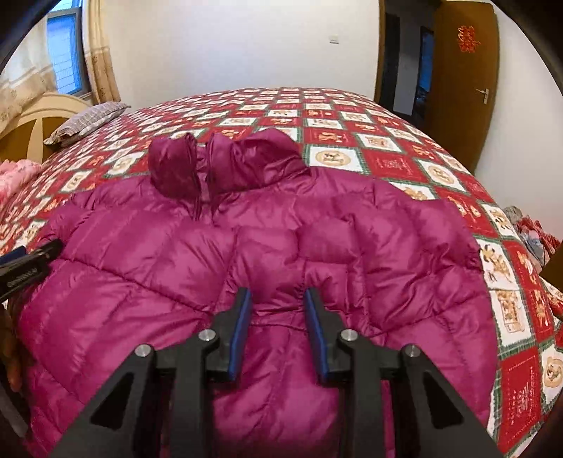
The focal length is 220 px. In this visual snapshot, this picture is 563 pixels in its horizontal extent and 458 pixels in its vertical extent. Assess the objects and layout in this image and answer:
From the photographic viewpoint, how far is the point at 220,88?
62.12 inches

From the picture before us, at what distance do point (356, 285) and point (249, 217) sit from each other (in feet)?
0.32

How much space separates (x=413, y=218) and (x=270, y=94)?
87.8 cm

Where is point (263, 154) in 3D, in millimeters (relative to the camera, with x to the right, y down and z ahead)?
(-12, -88, 208)

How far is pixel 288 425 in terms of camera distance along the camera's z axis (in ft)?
0.25

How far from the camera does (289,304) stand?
127mm

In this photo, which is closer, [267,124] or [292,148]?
[292,148]

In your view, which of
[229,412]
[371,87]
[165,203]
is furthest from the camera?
[371,87]

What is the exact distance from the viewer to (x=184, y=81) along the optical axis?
1468 mm

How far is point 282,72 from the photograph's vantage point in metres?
1.51

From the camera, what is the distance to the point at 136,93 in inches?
56.29

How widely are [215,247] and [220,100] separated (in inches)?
32.01

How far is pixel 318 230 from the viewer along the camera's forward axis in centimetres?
15.1

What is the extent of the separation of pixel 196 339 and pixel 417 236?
0.499ft

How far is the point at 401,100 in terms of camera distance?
2731mm

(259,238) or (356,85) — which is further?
(356,85)

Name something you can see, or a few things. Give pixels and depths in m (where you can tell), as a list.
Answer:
- brown door [465,81]
- magenta puffer jacket [158,253]: 0.150 m

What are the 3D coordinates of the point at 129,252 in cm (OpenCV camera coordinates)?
(-12.2, 1.0, 15.1)
